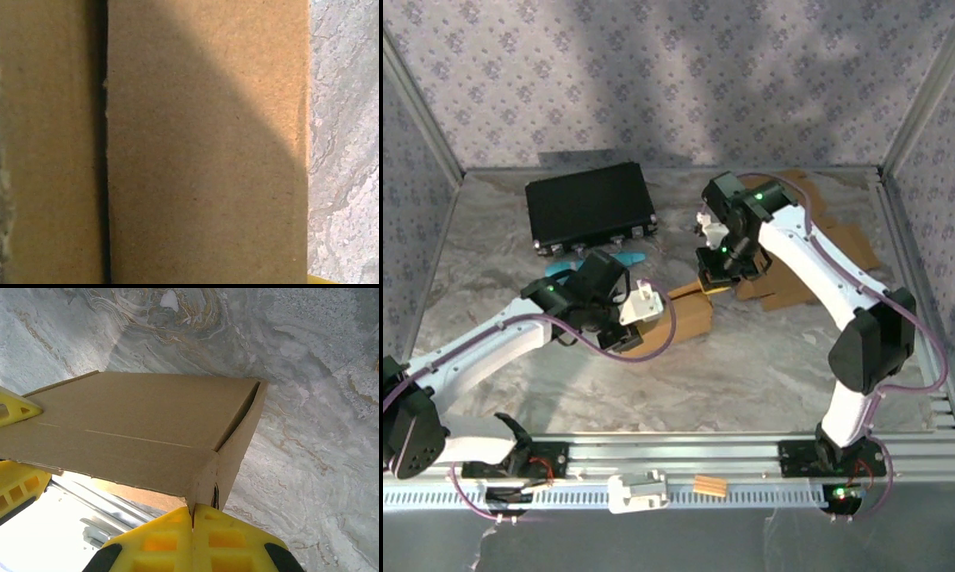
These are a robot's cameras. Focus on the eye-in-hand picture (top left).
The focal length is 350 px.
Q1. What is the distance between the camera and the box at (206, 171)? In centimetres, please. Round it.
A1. Roughly 7 centimetres from the viewpoint.

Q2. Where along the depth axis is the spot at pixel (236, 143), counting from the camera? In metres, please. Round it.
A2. About 0.07 metres.

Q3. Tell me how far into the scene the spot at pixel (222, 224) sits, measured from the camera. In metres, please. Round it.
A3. Maybe 0.07 metres.

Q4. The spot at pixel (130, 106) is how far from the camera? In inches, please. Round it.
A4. Somewhere near 3 inches.

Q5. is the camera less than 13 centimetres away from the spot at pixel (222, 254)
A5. yes

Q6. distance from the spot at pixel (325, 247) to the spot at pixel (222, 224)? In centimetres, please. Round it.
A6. ~16 centimetres

